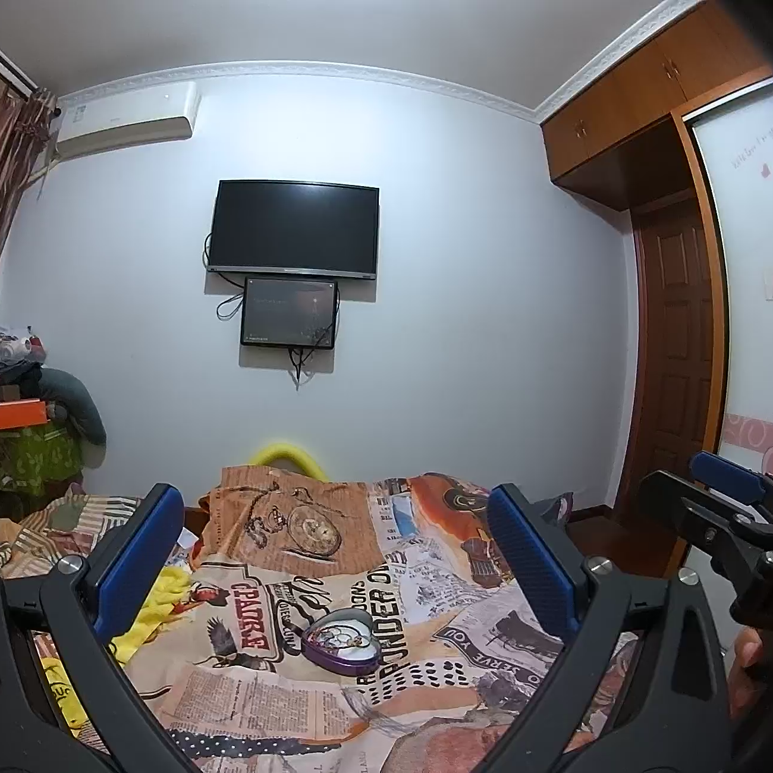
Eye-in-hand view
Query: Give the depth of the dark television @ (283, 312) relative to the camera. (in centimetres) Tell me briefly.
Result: The dark television @ (283, 312) sits 150.5 centimetres from the camera.
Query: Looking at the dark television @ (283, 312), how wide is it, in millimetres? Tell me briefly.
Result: The dark television @ (283, 312) is approximately 396 millimetres in width.
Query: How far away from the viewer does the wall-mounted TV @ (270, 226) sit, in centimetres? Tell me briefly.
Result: The range from the camera to the wall-mounted TV @ (270, 226) is 146.9 centimetres.
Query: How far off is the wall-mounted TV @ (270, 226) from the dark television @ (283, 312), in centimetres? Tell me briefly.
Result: As the crow flies, the dark television @ (283, 312) to the wall-mounted TV @ (270, 226) is 38.9 centimetres.
